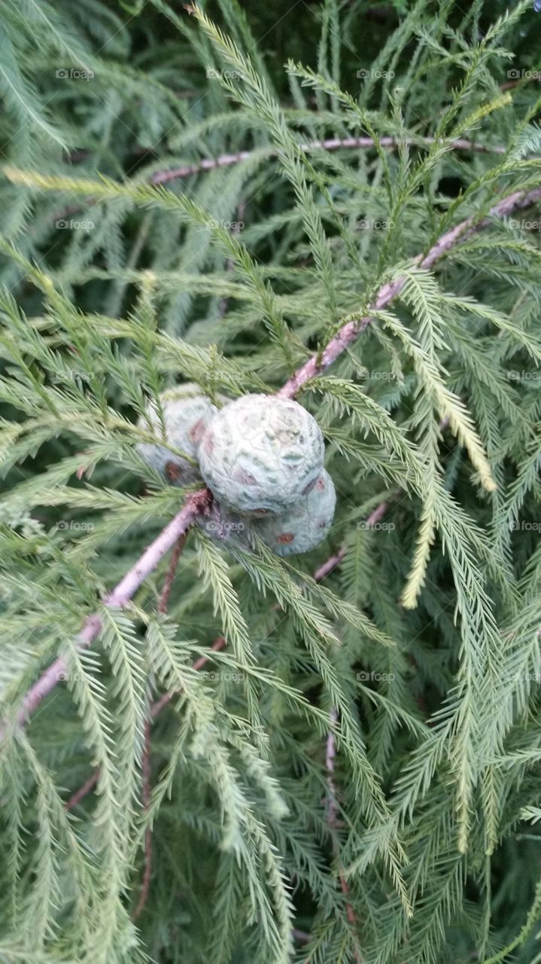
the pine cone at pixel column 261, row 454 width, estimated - 0.024 m
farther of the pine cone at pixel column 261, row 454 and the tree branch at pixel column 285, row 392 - The tree branch
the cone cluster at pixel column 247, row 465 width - 0.042 m
